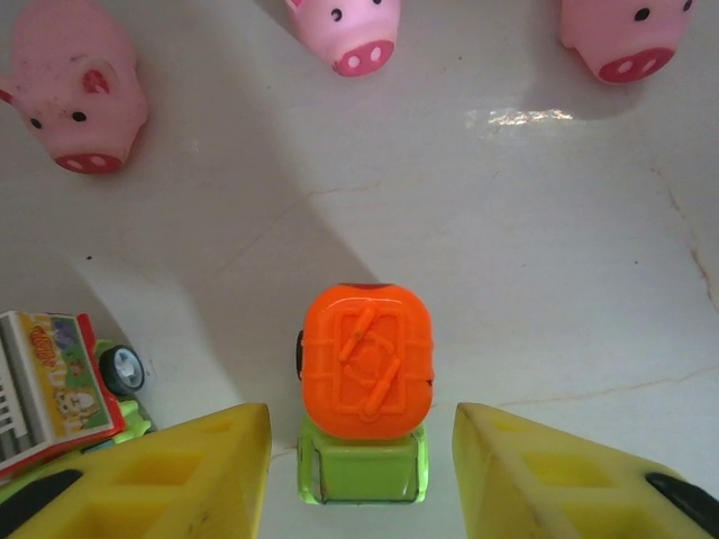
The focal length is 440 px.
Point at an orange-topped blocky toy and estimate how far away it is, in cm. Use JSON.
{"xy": [365, 376], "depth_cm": 7.9}
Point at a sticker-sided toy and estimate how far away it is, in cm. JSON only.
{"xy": [56, 382], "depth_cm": 8.8}
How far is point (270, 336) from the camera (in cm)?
11.8
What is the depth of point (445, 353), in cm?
11.3
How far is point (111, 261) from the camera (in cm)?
12.6
